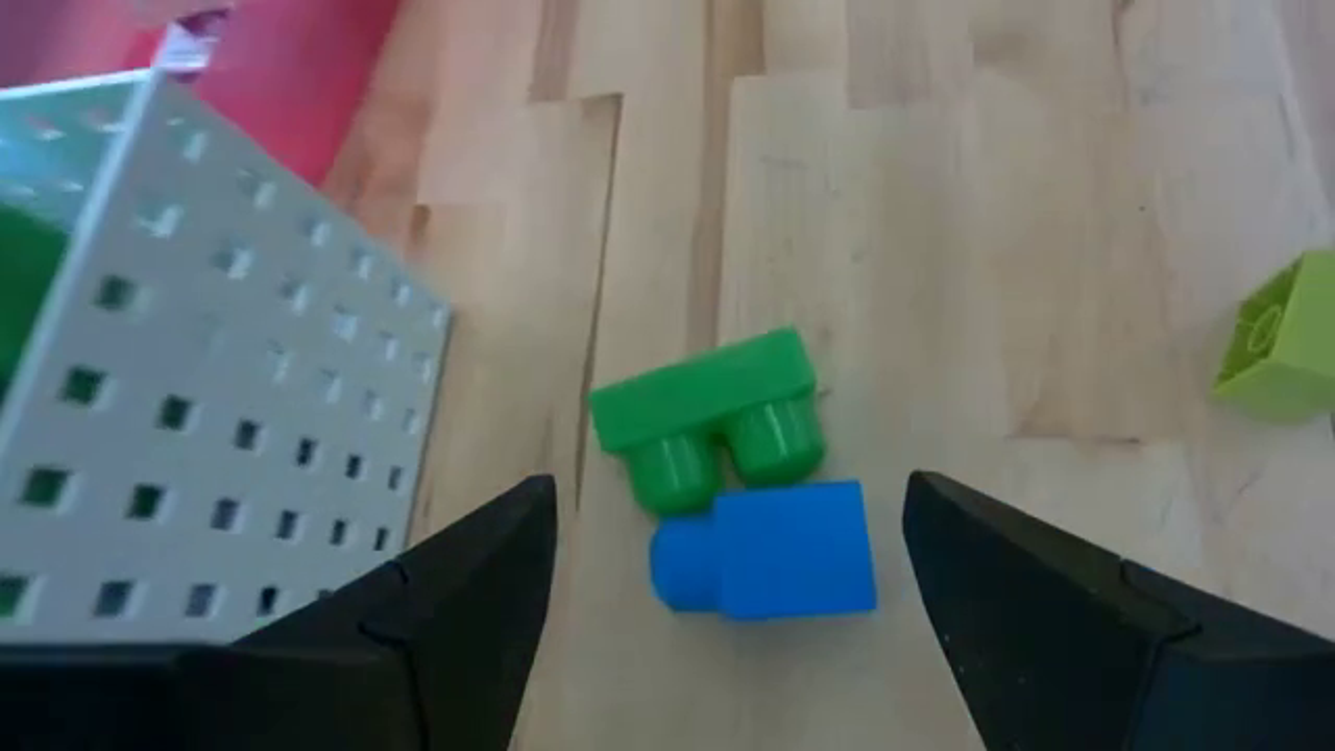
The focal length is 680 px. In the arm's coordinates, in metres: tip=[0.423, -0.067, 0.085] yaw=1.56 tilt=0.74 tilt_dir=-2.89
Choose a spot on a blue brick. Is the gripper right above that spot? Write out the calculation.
Blue brick: pixel (766, 555)
Going straight down, the gripper lands at: (775, 549)
Offset right in the picture ≈ -0.002 m
Offset up in the picture ≈ -0.002 m
Picture right, in the arm's axes = (cos(yaw), sin(yaw)) = (cos(1.56), sin(1.56)) = (0.011, 1.000)
Picture up, in the arm's axes = (-sin(yaw), cos(yaw)) = (-1.000, 0.011)
Move = offset right · picture right + offset up · picture up = -0.002 · (0.011, 1.000) + (-0.002) · (-1.000, 0.011) = (0.002, -0.002) m
Target = tip + move = (0.423, -0.067) + (0.002, -0.002) = (0.425, -0.069) m
Distance to move = √(0.002² + (-0.002)²) = 0.003 m
Lined up (within 0.02 m)? 0.003 < 0.02, so yes
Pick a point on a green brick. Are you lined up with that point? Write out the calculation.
Green brick: pixel (708, 420)
Going straight down, the gripper lands at: (775, 549)
Offset right in the picture ≈ -0.016 m
Offset up in the picture ≈ 0.035 m
Picture right, in the arm's axes = (cos(yaw), sin(yaw)) = (cos(1.56), sin(1.56)) = (0.011, 1.000)
Picture up, in the arm's axes = (-sin(yaw), cos(yaw)) = (-1.000, 0.011)
Move = offset right · picture right + offset up · picture up = -0.016 · (0.011, 1.000) + 0.035 · (-1.000, 0.011) = (-0.035, -0.016) m
Target = tip + move = (0.423, -0.067) + (-0.035, -0.016) = (0.388, -0.083) m
Distance to move = √((-0.035)² + (-0.016)²) = 0.038 m
Lined up (within 0.02 m)? 0.038 ≥ 0.02, so no
